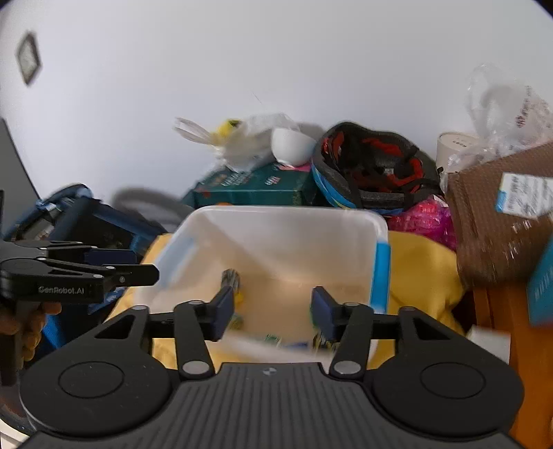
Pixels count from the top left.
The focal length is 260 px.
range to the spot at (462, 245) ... 25 centimetres
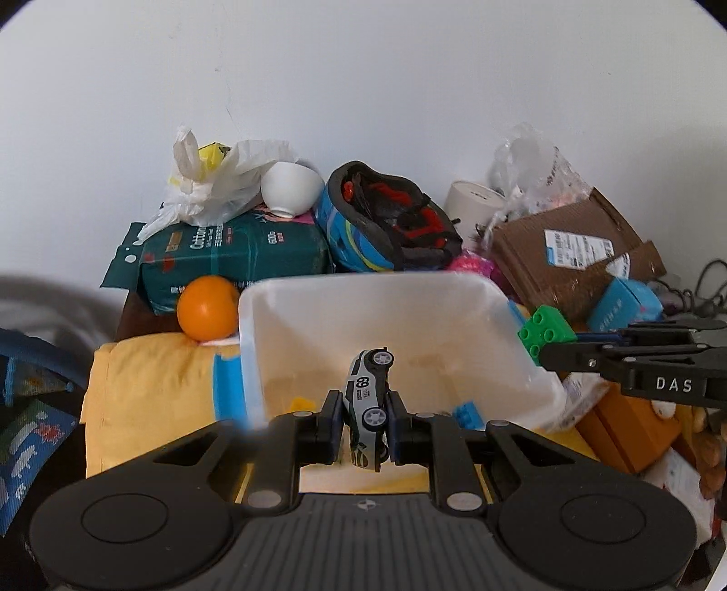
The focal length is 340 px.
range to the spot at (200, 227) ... 44 centimetres
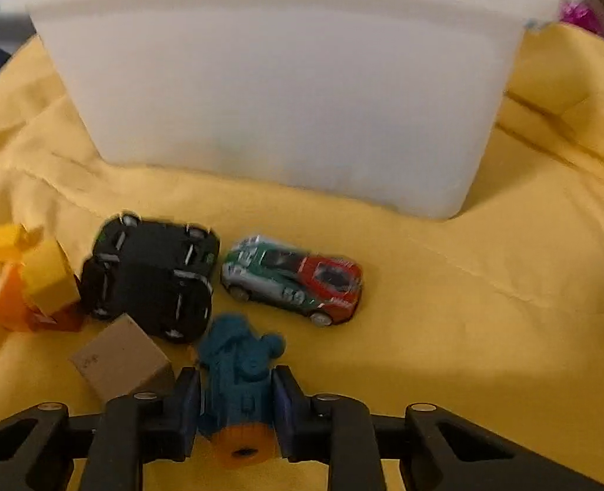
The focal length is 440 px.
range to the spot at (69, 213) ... 23 centimetres
